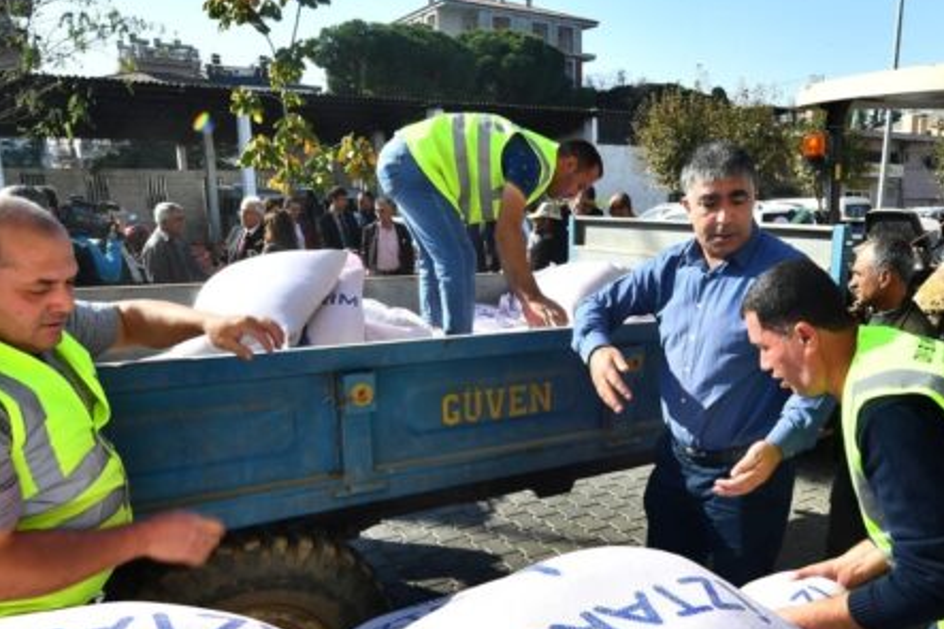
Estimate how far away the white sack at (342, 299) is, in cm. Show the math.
Edges: (341, 252), (339, 345)
True size: about 29.8 cm
Apparent size = sqrt((341 - 339)^2 + (345 - 252)^2) = 93 px
Focal length: about 930 px
Depth = focal length * true size / apparent size = 930 * 29.8 / 93 = 298.0 cm
